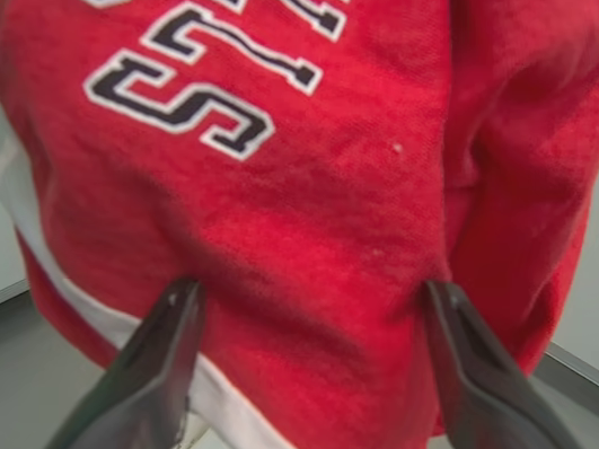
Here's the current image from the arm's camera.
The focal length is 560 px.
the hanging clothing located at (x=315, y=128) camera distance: 0.10 meters
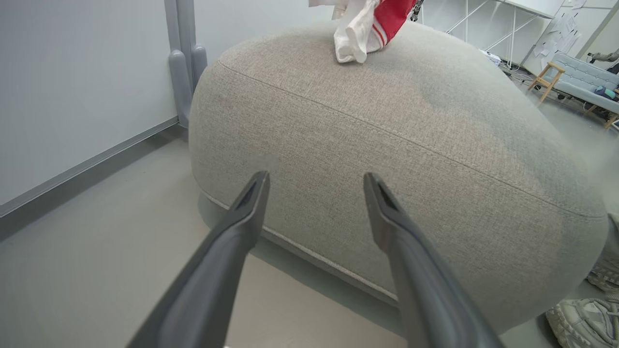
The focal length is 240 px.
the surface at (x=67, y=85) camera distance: 0.35 meters
